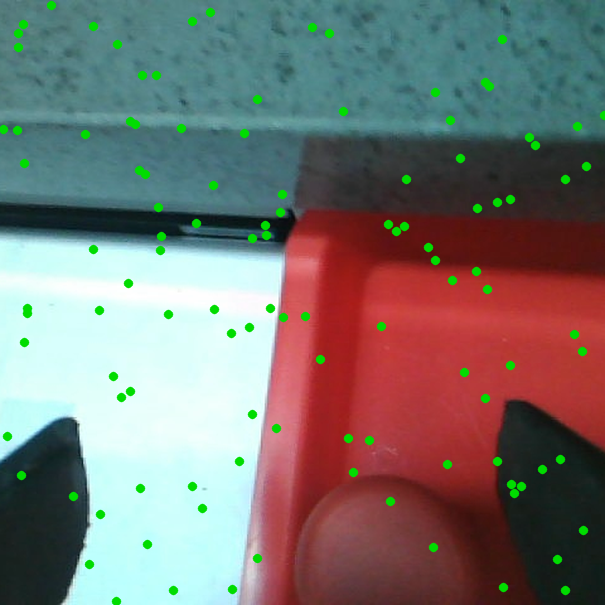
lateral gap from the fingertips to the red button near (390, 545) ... Right by 19 millimetres.
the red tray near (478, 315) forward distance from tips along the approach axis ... 104 millimetres.
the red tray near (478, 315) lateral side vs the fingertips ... Right.
